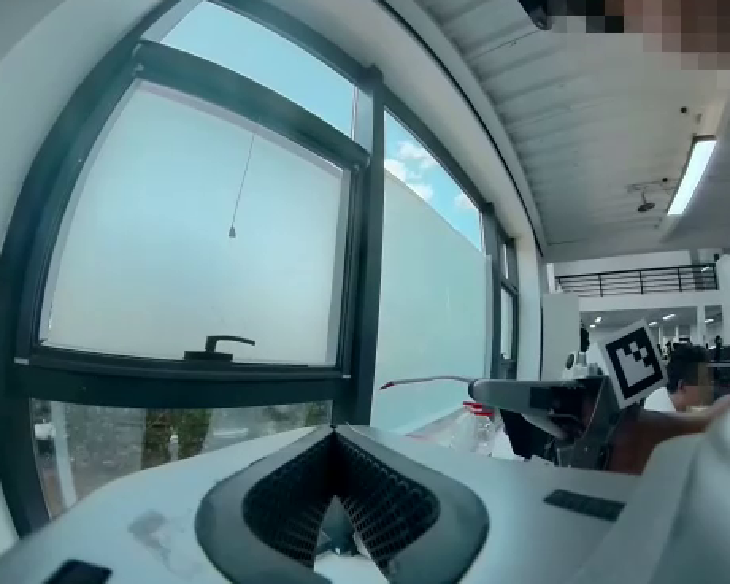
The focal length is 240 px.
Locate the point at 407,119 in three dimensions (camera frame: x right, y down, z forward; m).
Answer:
(0.282, -1.056, 1.325)

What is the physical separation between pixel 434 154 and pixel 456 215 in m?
0.465

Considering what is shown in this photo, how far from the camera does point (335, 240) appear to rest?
85.6 cm

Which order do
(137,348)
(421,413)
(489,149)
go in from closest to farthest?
(137,348), (421,413), (489,149)

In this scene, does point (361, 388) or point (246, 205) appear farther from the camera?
point (361, 388)

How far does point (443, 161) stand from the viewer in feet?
5.383

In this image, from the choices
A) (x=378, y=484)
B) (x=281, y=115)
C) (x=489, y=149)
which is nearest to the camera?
(x=378, y=484)

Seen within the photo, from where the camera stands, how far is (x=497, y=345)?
1999 mm

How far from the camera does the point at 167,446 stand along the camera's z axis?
1.252 ft

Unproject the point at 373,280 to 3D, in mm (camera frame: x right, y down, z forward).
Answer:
(30, -40, 813)

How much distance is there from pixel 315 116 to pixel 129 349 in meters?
0.880

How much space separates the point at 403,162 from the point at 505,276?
1.796 meters

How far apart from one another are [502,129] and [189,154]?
1907mm

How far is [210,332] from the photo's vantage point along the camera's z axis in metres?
0.517

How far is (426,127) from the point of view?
57.06 inches

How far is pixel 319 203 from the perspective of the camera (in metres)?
0.822

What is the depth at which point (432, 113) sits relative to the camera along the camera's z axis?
1.333 metres

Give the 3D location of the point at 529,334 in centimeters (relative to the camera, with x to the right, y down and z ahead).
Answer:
(192.3, 45.5, 255.2)

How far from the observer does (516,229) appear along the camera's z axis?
8.511 ft

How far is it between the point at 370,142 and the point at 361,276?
1.870ft

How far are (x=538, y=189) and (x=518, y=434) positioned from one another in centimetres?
298.3

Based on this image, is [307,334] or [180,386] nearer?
[180,386]

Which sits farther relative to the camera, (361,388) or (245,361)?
(361,388)
